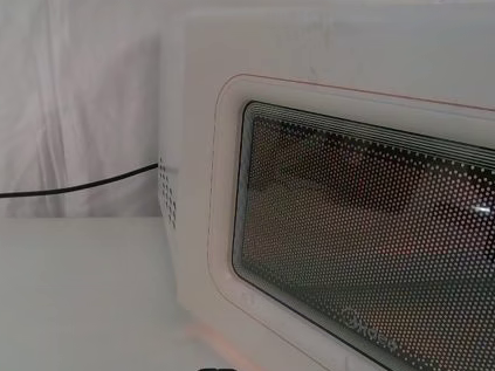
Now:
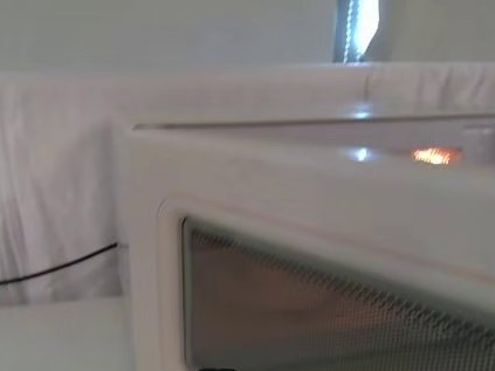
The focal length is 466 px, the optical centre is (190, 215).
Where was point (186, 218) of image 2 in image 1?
[250, 102]
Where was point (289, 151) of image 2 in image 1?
[382, 10]
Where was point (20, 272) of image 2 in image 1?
[59, 184]
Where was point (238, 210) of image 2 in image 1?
[312, 84]
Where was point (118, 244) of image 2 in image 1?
[159, 164]
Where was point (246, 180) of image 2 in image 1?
[326, 49]
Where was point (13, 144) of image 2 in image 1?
[59, 52]
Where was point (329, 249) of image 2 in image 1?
[419, 117]
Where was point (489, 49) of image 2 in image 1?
out of view
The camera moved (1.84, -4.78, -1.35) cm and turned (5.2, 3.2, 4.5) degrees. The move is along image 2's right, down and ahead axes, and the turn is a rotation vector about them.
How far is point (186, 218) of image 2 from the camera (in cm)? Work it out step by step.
In image 1: (250, 102)
Lens distortion: small
Corrected for the turn = (250, 102) rotated by (-5.2, -3.2, -4.5) degrees = (216, 143)
Parallax in y = 143 - 218 = -75 px
Pixels from centre = 143 - 215 = -72 px
Depth = (focal length * move down - pixels from centre * move ahead) / parallax = (466 * (-4.78) - (-72) * (-1.35)) / (-75) = (-2227.48 - 97.2) / (-75) = -2324.68 / (-75) = 31.0 cm
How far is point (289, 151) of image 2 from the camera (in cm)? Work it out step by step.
In image 1: (382, 10)
Lens distortion: small
Corrected for the turn = (382, 10) rotated by (-5.2, -3.2, -4.5) degrees = (332, 50)
Parallax in y = 50 - 151 = -101 px
Pixels from centre = 50 - 215 = -165 px
Depth = (focal length * move down - pixels from centre * move ahead) / parallax = (466 * (-4.78) - (-165) * (-1.35)) / (-101) = (-2227.48 - 222.75) / (-101) = -2450.23 / (-101) = 24.3 cm
